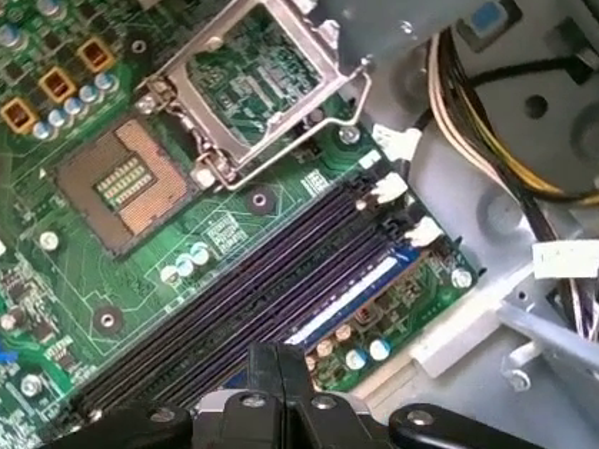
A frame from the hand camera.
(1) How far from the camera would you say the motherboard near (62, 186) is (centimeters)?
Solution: 21.4 centimeters.
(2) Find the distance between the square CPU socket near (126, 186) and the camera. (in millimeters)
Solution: 217 millimeters.
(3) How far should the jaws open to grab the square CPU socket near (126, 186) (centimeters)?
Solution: 3.9 centimeters.
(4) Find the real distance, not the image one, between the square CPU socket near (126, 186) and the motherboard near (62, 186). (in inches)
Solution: 1.0 inches.
